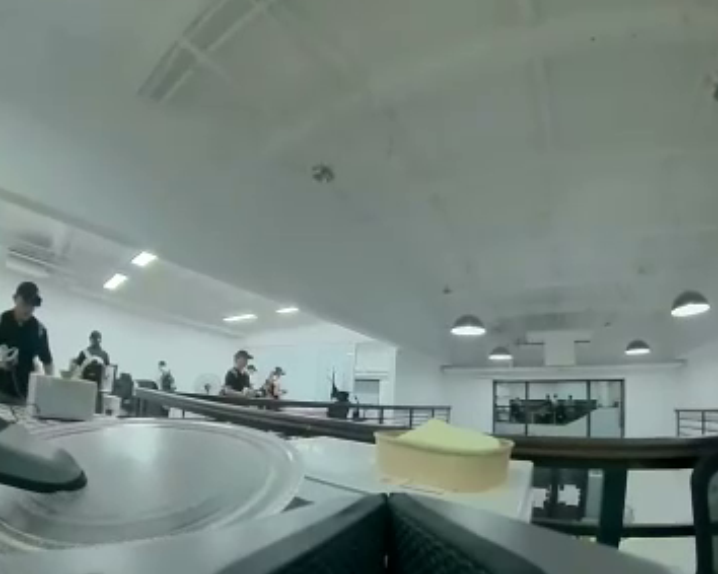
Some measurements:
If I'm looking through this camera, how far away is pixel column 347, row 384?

6.095 metres.

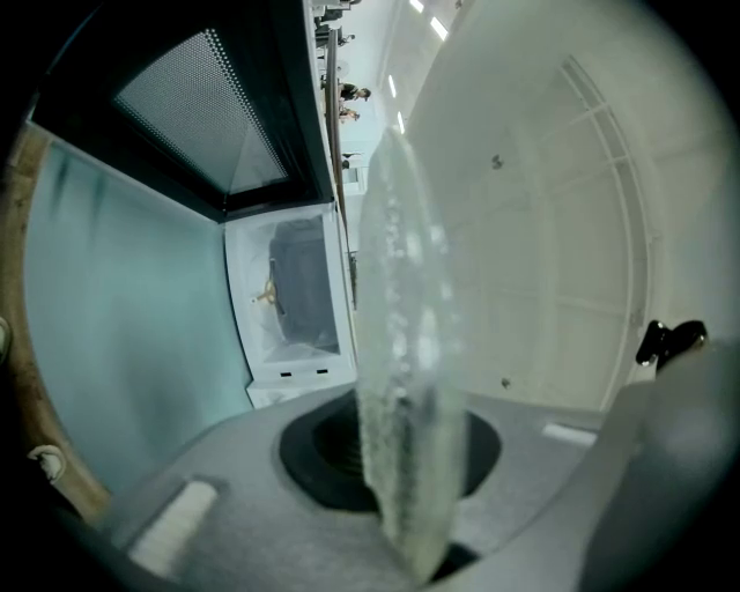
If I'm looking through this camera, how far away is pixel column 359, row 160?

4.813 metres.

